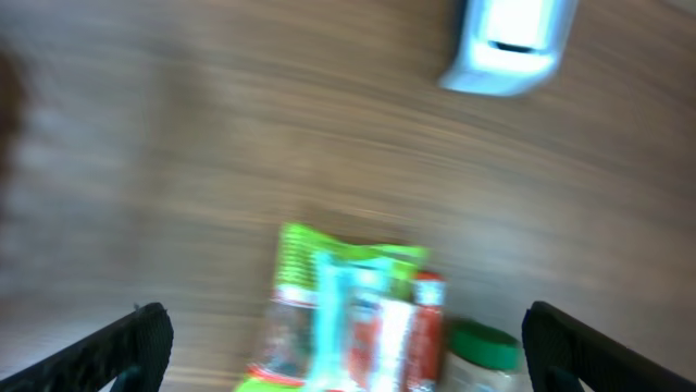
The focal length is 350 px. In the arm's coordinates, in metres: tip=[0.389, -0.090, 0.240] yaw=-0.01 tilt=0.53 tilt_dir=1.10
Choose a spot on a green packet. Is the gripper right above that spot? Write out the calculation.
Green packet: pixel (281, 364)
Going straight down, the gripper lands at: (280, 235)
Offset right in the image ~ 0.001 m
Offset up in the image ~ -0.114 m
Image right, in the arm's axes = (cos(yaw), sin(yaw)) = (cos(-0.01), sin(-0.01)) = (1.000, -0.010)
Image up, in the arm's axes = (-sin(yaw), cos(yaw)) = (0.010, 1.000)
Move = offset right * image right + offset up * image up = 0.001 * (1.000, -0.010) + (-0.114) * (0.010, 1.000) = (0.000, -0.114) m
New position = tip + move = (0.389, -0.090) + (0.000, -0.114) = (0.389, -0.204) m
Length of the move = sqrt(0.000**2 + (-0.114)**2) = 0.114 m
Lined up (within 0.02 m)? 0.114 >= 0.02, so no
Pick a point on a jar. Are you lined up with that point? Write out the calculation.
Jar: pixel (482, 359)
Going straight down, the gripper lands at: (280, 235)
Offset right in the image ~ 0.187 m
Offset up in the image ~ -0.116 m
Image right, in the arm's axes = (cos(yaw), sin(yaw)) = (cos(-0.01), sin(-0.01)) = (1.000, -0.010)
Image up, in the arm's axes = (-sin(yaw), cos(yaw)) = (0.010, 1.000)
Move = offset right * image right + offset up * image up = 0.187 * (1.000, -0.010) + (-0.116) * (0.010, 1.000) = (0.186, -0.118) m
New position = tip + move = (0.389, -0.090) + (0.186, -0.118) = (0.575, -0.208) m
Length of the move = sqrt(0.186**2 + (-0.118)**2) = 0.220 m
Lined up (within 0.02 m)? 0.220 >= 0.02, so no
